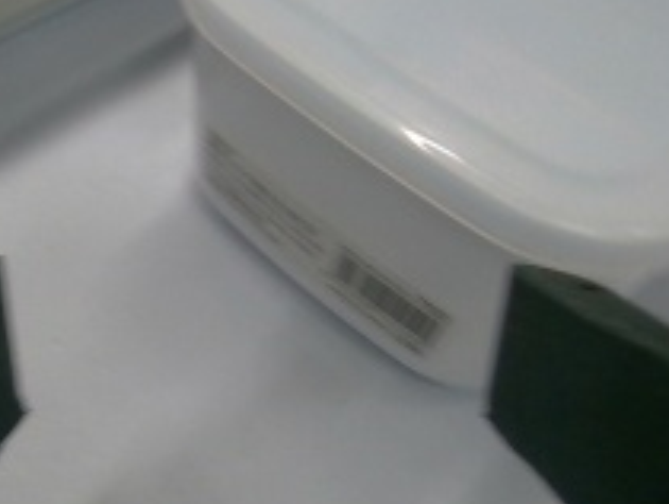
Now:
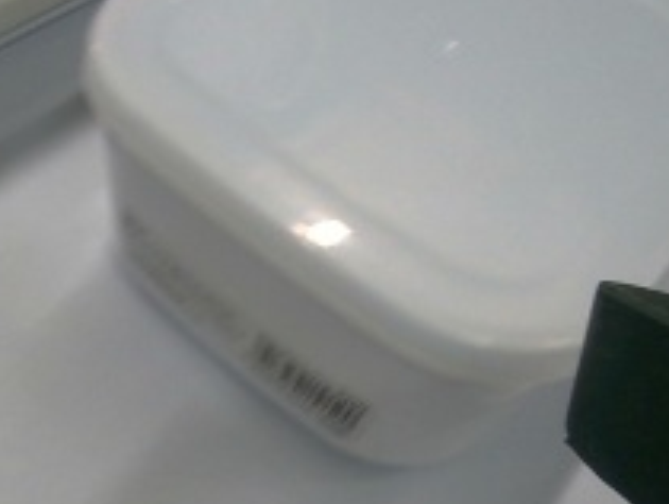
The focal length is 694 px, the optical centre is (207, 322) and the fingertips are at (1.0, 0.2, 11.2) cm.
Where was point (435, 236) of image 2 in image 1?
[529, 139]
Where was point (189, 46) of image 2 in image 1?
out of view
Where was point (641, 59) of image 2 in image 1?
out of view
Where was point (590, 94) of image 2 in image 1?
out of view
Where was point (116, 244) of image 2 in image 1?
[197, 173]
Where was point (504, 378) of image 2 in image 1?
[608, 266]
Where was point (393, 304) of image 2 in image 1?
[488, 196]
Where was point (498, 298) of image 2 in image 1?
[594, 191]
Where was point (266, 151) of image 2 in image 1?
[363, 58]
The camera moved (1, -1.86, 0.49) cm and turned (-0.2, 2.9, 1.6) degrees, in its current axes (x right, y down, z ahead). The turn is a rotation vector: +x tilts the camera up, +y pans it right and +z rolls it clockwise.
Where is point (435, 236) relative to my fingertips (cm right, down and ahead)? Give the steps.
Match in image 1: (529, 139)
Lens distortion: small
Corrected for the turn = (529, 139) rotated by (0.2, -2.9, -1.6) degrees = (482, 132)
Shift in y = 132 - 236 = -104 px
Pixels from centre = 132 - 322 = -190 px
Depth = (focal length * move down - pixels from centre * move ahead) / shift = (694 * (-1.86) - (-190) * 0.49) / (-104) = (-1290.84 - (-93.1)) / (-104) = -1197.74 / (-104) = 11.5 cm
Right of the camera = (x - centre x) * depth / focal length = (435 - 207) * 11.5 / 694 = 3.8 cm
Down from the camera = (y - centre y) * depth / focal length = (236 - 322) * 11.5 / 694 = -1.4 cm
Offset = (right, down, depth) - fingertips = (3.8, -1.4, 11.5) - (1.0, 0.2, 11.2) = (2.8, -1.6, 0.3) cm
Between the fingers? maybe
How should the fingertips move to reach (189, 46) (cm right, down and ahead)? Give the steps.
Match in image 1: out of view, so can't triangulate
Depth ~ 13.0 cm
Right of the camera = (x - centre x) * depth / focal length = (189 - 207) * 13.0 / 694 = -0.3 cm
Down from the camera = (y - centre y) * depth / focal length = (46 - 322) * 13.0 / 694 = -5.2 cm
Offset = (right, down, depth) - fingertips = (-0.3, -5.2, 13.0) - (1.0, 0.2, 11.2) = (-1.3, -5.4, 1.8) cm
Between the fingers? no
